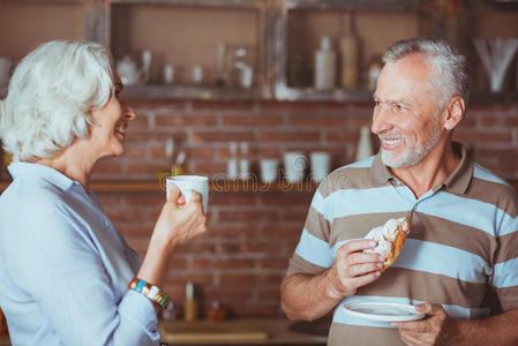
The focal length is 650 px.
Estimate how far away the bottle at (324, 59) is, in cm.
330.3
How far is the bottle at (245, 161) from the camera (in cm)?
334.6
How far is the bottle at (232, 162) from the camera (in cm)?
335.7
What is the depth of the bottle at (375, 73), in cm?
332.8
